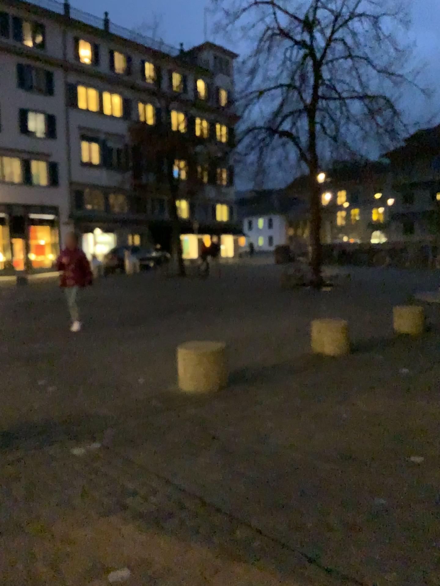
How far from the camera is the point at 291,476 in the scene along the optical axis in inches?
117

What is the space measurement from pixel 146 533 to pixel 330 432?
1.78 metres

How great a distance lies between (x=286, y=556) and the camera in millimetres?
2191

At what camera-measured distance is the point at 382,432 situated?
367 cm

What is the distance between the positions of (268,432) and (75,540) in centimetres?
174

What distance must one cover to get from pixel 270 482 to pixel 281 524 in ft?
1.43

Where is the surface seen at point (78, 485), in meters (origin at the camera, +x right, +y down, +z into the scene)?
(-0.81, 1.15, 2.83)

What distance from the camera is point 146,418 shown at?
3.98 m

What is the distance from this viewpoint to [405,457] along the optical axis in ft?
10.6

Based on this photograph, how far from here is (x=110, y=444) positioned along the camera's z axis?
344 cm

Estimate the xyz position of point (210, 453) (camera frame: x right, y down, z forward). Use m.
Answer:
(-0.06, 1.12, 3.31)

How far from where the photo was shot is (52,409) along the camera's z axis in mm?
4160

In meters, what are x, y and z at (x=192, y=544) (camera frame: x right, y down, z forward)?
(-0.12, 1.19, 2.25)

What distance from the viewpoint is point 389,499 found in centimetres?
270

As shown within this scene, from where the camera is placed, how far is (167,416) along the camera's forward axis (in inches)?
159
